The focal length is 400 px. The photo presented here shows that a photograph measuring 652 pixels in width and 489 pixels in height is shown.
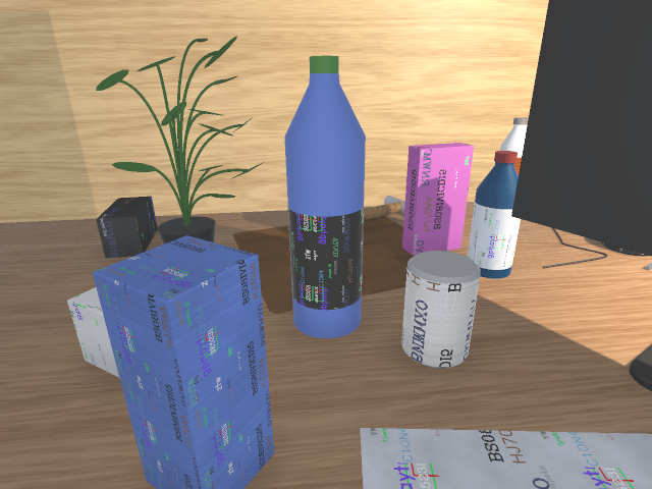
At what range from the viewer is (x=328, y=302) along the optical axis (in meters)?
0.47

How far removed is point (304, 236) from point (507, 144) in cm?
67.6

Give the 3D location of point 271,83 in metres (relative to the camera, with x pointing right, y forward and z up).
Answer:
(-0.137, 1.011, 0.405)

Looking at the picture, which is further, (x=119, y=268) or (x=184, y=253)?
(x=184, y=253)

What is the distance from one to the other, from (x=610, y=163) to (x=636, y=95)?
73mm

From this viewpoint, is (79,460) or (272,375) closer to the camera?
(79,460)

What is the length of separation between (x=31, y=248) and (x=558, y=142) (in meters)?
0.90

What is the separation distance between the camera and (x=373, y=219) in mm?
892

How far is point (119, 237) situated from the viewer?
70.5cm

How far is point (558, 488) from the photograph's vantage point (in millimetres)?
307

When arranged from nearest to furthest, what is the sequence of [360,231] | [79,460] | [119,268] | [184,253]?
[119,268]
[184,253]
[79,460]
[360,231]

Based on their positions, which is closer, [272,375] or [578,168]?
[272,375]

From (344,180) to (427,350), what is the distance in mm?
199

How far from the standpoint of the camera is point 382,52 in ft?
3.33

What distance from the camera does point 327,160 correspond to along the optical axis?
0.41m

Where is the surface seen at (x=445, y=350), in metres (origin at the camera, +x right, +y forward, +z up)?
(0.125, 0.422, -0.111)

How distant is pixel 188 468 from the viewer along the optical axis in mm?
266

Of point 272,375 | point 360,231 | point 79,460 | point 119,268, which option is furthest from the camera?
point 360,231

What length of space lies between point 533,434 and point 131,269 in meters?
0.35

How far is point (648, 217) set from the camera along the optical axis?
1.433 ft

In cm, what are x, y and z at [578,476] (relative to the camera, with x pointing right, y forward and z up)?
(19.8, 31.6, -18.2)

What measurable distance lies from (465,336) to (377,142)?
0.77m

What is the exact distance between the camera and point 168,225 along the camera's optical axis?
0.63m
